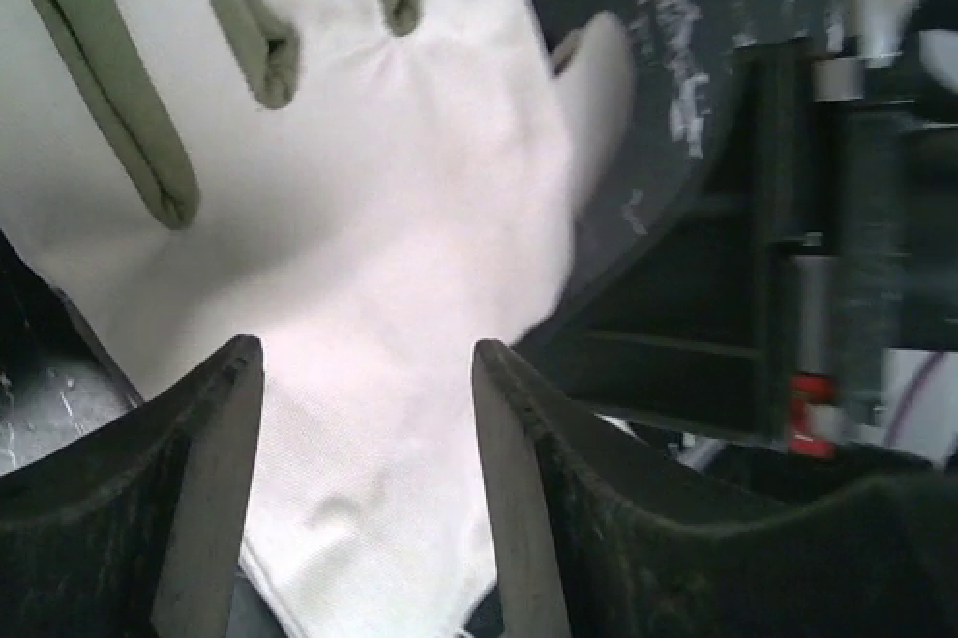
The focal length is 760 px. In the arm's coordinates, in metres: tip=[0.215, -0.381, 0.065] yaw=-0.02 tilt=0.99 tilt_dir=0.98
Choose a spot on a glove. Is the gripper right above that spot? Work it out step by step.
Glove: pixel (215, 39)
Where the gripper would land: (247, 323)
Offset right in the picture ≈ -0.007 m
Offset up in the picture ≈ 0.067 m
Picture right, in the arm's axes = (cos(yaw), sin(yaw)) = (cos(-0.02), sin(-0.02)) = (1.000, -0.020)
Picture up, in the arm's axes = (-sin(yaw), cos(yaw)) = (0.020, 1.000)
Move = offset right × picture right + offset up × picture up = -0.007 × (1.000, -0.020) + 0.067 × (0.020, 1.000) = (-0.006, 0.067) m
Goal = tip + move = (0.215, -0.381) + (-0.006, 0.067) = (0.209, -0.314) m
Distance to move = √((-0.006)² + 0.067²) = 0.067 m
Lined up (within 0.02 m)? 0.067 ≥ 0.02, so no
